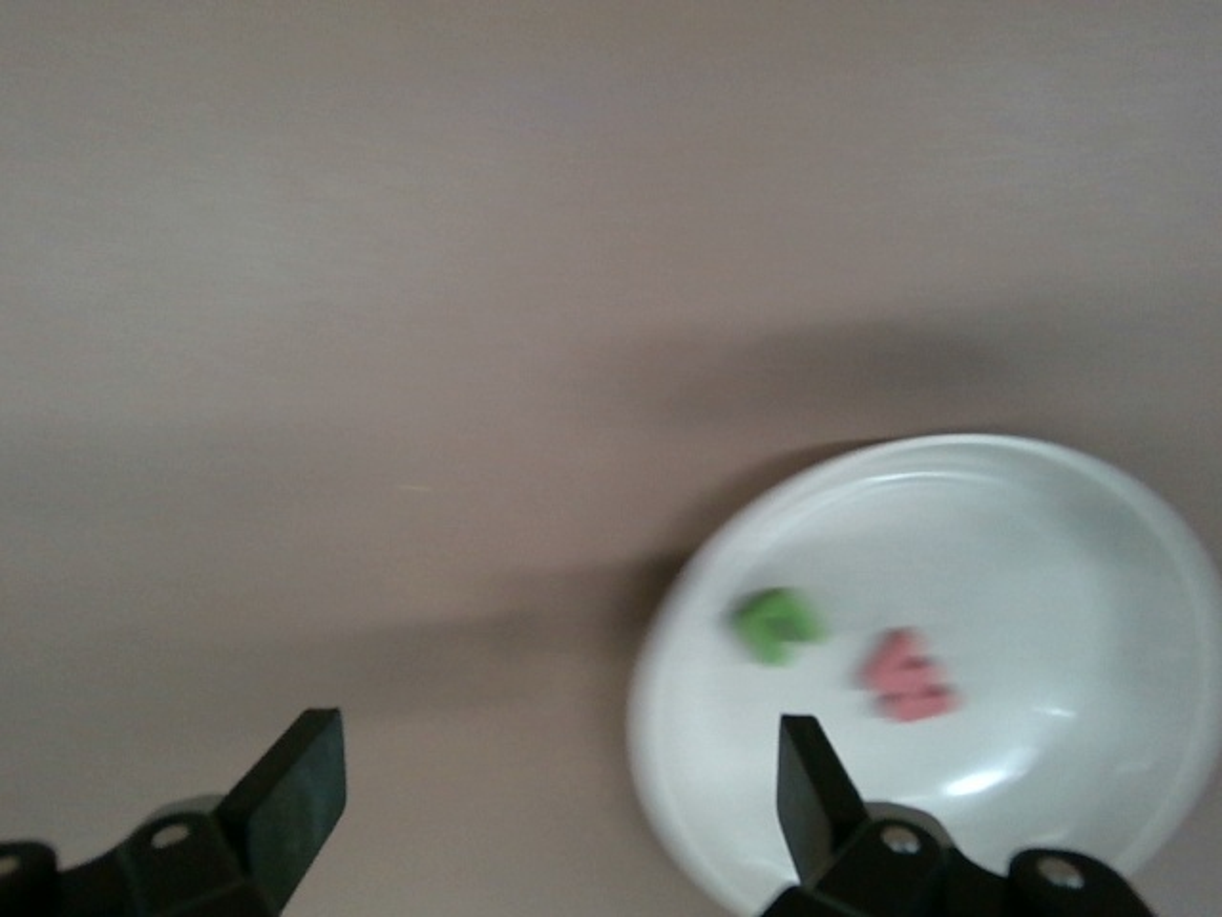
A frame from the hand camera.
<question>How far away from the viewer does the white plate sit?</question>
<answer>Estimated at 0.261 meters.</answer>
